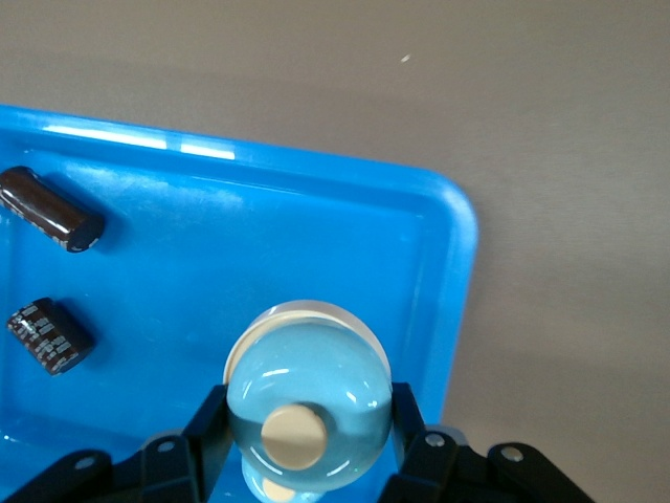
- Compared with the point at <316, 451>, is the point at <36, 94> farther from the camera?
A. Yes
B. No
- A. Yes
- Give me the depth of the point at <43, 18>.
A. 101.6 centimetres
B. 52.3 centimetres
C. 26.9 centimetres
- C. 26.9 centimetres
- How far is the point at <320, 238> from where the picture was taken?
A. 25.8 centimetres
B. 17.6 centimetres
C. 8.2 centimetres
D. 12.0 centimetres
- A. 25.8 centimetres
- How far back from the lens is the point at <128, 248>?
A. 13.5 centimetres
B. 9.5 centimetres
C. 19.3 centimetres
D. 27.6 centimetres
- D. 27.6 centimetres
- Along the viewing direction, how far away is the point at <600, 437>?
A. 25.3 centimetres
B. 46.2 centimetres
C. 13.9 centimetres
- A. 25.3 centimetres
